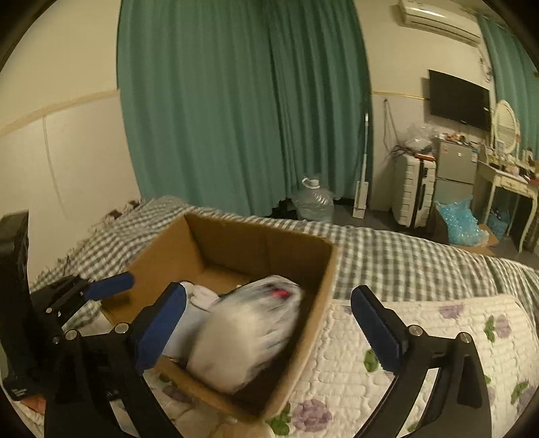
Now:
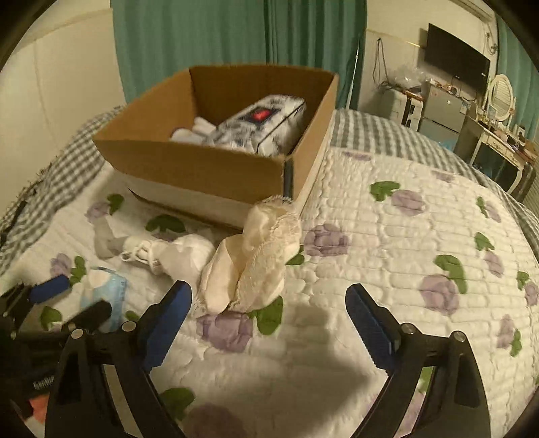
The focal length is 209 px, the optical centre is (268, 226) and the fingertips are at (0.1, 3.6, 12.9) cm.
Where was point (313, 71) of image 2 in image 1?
[311, 243]
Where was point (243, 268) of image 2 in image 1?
out of view
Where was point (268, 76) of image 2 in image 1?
[266, 241]
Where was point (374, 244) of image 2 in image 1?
[354, 417]
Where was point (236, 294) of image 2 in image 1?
out of view
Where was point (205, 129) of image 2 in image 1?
[205, 302]
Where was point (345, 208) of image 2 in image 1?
[334, 383]
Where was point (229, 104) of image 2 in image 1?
[230, 255]
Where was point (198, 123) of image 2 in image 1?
[198, 293]
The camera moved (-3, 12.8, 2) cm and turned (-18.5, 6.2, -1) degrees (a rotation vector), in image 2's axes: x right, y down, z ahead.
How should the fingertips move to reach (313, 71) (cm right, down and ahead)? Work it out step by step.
Match in image 1: (311, 243)
Lens distortion: too large to triangulate
Depth by eye ≈ 19.2 cm
Right of the camera ≈ 5.3 cm
Down from the camera ≈ -18.3 cm
From the fingertips = (right, down, depth) - fingertips = (5.3, -18.3, 19.2) - (0.1, 3.6, 12.9) = (5.2, -21.9, 6.3) cm
Between the fingers? no
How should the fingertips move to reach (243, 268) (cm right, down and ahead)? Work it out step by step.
Match in image 1: out of view, so can't triangulate
Depth by eye ≈ 13.3 cm
Right of the camera = (x - centre x) * depth / focal length = (243 - 268) * 13.3 / 209 = -1.6 cm
Down from the camera = (y - centre y) * depth / focal length = (268 - 226) * 13.3 / 209 = 2.7 cm
From the fingertips = (right, down, depth) - fingertips = (-1.6, 2.7, 13.3) - (0.1, 3.6, 12.9) = (-1.7, -0.9, 0.4) cm
Between the fingers? maybe
